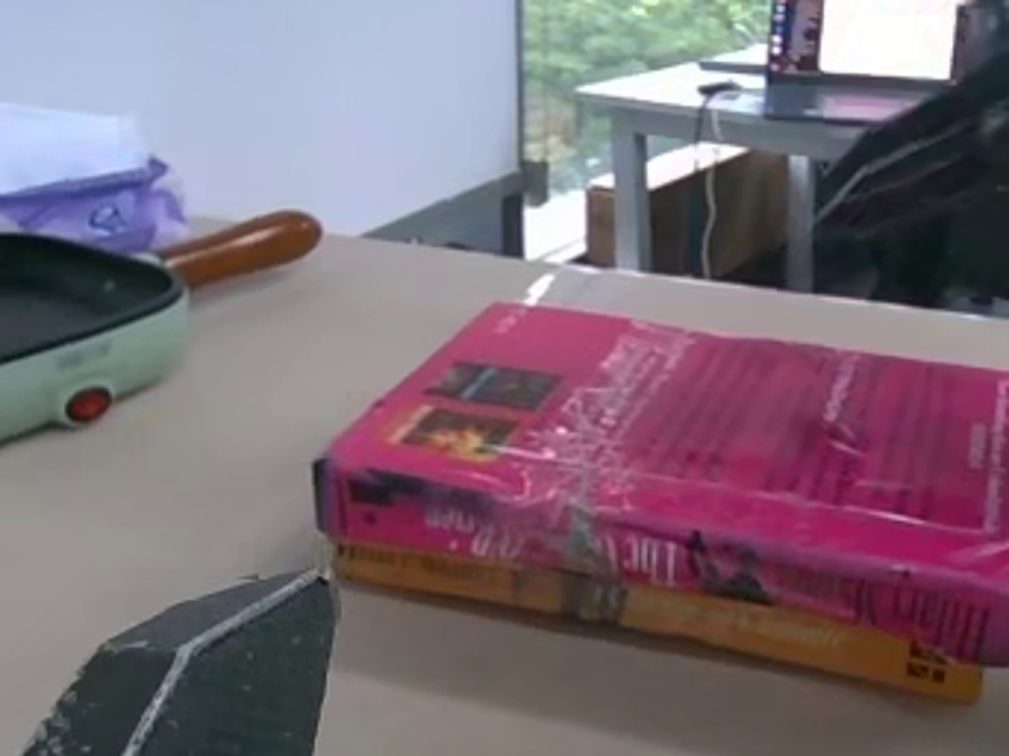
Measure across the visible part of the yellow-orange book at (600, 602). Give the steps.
Actual size: about 22.3 cm
Endpoints: (340, 550), (980, 678)
Apparent size = sqrt((980 - 340)^2 + (678 - 550)^2) = 653 px
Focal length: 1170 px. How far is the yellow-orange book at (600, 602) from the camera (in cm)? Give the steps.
Distance = focal length * actual size / apparent size = 1170 * 22.3 / 653 = 40.0 cm
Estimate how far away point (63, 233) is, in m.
0.710
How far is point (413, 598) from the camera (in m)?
0.420
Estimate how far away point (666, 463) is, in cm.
39.4
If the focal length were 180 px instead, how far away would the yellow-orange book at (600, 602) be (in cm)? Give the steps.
Distance = focal length * actual size / apparent size = 180 * 22.3 / 653 = 6.1 cm
